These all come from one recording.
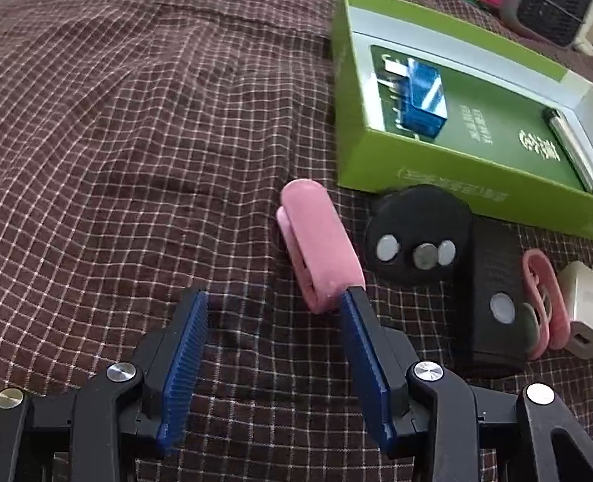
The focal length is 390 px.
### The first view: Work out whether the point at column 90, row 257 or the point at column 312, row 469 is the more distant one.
point at column 90, row 257

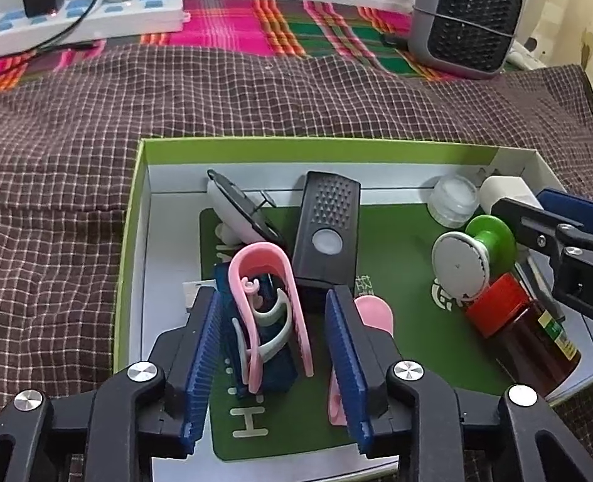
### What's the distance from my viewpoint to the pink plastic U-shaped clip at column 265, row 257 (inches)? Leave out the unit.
5.3

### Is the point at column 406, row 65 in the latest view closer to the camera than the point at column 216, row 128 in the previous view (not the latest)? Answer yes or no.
no

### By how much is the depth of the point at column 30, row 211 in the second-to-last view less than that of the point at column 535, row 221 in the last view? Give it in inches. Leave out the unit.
1.3

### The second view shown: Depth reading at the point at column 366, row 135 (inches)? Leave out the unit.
9.5

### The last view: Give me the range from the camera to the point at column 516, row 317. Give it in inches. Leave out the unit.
5.7

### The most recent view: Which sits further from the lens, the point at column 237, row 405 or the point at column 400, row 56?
point at column 400, row 56

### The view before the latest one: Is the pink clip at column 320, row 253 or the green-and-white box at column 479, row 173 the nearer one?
pink clip

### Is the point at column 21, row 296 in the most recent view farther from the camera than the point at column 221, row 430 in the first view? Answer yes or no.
yes

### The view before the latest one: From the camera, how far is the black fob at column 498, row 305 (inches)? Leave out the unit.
5.2

